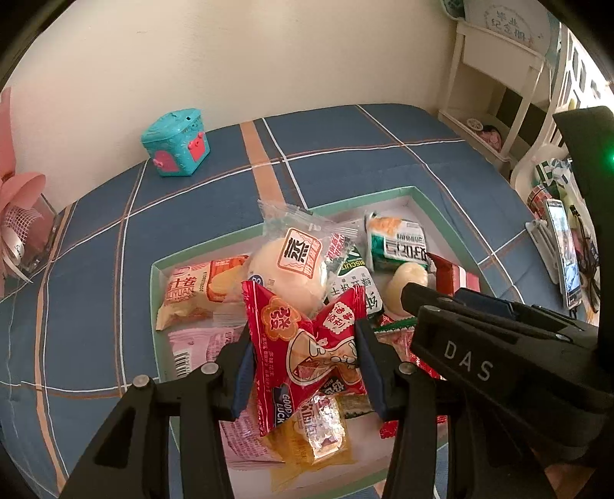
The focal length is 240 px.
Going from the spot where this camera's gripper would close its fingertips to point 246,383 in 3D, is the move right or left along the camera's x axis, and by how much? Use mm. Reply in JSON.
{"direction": "left", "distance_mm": 22}

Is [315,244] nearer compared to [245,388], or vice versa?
[245,388]

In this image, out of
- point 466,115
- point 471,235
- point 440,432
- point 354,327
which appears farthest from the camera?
point 466,115

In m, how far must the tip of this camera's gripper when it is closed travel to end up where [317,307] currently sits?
0.017

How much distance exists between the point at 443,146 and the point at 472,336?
16.44 inches

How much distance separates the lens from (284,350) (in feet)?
0.308

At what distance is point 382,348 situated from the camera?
87mm

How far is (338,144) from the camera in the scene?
1.038 feet

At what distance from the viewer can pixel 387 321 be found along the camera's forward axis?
0.178 m

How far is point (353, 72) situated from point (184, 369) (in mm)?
521

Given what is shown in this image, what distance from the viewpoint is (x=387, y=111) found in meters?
0.397

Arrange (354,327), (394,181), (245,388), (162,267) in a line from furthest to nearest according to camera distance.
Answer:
(394,181) > (162,267) > (354,327) > (245,388)

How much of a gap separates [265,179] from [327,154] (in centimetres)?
9.7

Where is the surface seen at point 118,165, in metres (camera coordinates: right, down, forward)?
(-0.363, -0.191, 0.319)

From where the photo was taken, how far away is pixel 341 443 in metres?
0.117

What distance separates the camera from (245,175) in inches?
11.09

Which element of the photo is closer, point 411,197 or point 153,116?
point 411,197

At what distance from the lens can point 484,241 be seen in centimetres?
23.1

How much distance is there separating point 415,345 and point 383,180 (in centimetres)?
24.7

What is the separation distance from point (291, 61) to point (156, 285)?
0.405 m

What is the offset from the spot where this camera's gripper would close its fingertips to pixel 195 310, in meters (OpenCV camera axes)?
(-0.086, 0.002, 0.038)

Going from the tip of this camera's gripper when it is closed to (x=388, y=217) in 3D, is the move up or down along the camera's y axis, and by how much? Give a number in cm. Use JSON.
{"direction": "up", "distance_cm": 7.9}

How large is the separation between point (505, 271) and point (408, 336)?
184mm

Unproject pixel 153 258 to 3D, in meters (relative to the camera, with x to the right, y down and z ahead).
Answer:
(-0.171, -0.007, 0.226)

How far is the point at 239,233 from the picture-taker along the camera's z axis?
207 millimetres

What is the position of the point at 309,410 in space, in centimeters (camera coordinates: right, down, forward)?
(0.2, 8.6, 11.9)

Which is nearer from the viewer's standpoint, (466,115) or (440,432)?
(440,432)
